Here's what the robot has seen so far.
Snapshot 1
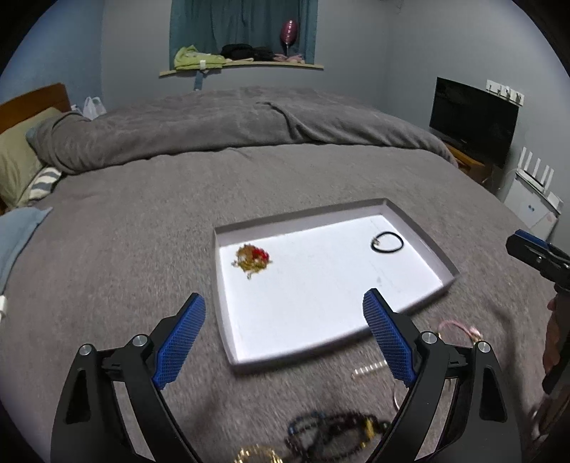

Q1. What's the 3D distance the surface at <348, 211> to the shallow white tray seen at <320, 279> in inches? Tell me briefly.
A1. 5 in or so.

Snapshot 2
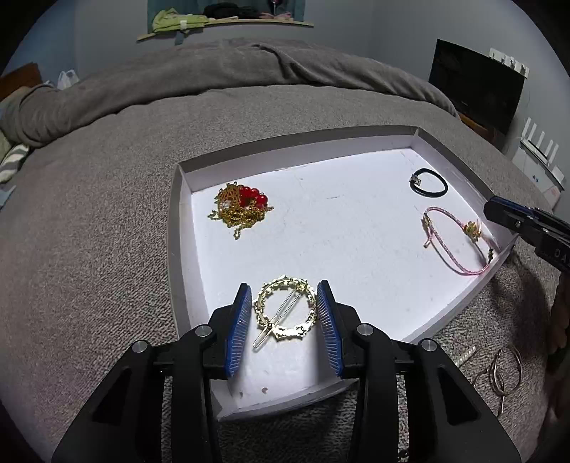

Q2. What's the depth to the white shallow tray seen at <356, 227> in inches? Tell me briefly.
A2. Looks like 7 in.

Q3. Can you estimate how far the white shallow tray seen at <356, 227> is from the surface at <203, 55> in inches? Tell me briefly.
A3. Approximately 25 in.

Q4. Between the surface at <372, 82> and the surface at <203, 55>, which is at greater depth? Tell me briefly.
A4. The surface at <372, 82>, I'd say.

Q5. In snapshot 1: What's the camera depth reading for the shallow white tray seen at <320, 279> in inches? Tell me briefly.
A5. Roughly 10 in from the viewpoint.

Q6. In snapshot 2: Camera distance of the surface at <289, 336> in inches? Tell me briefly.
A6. It's about 4 in away.

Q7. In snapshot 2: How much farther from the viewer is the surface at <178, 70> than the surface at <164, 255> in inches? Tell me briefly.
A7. 10 in farther.

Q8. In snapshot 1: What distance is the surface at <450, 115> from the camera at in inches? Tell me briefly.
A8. Estimated at 42 in.

